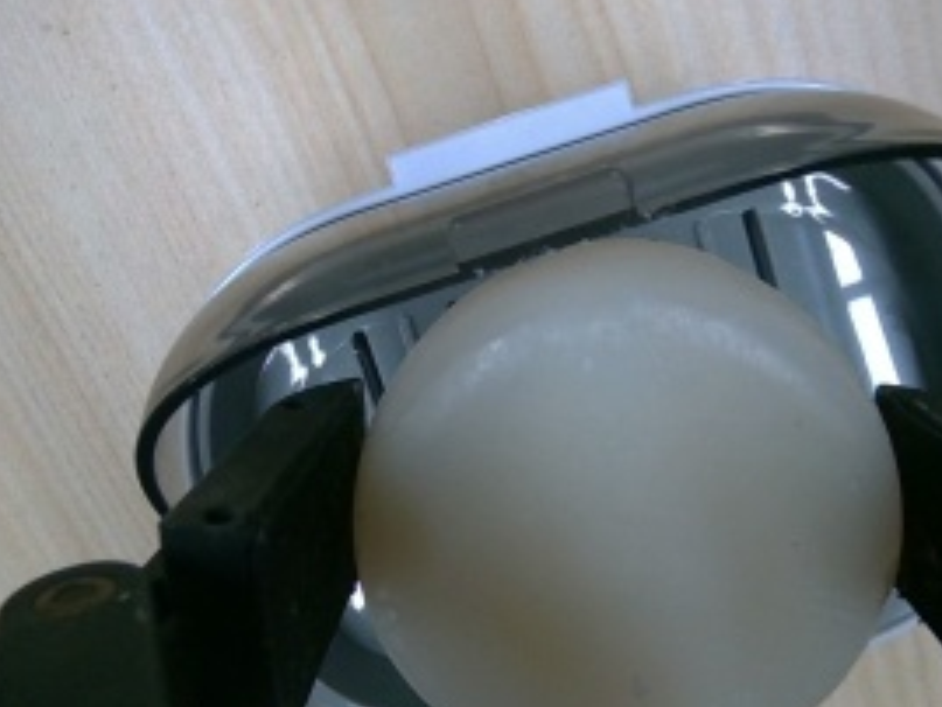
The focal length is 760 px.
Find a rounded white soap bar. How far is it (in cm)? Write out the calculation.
Position in the image: (628, 481)
Edge pixels: (358, 509), (898, 509)
Span in pixels = 898 − 358 = 540 px
Actual span ≈ 5.8 cm
Distance = focal length × actual span / span in pixels = 760 × 5.8 / 540 = 8.2 cm
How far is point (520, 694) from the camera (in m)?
0.08
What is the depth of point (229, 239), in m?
0.15
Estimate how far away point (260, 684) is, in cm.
6.8
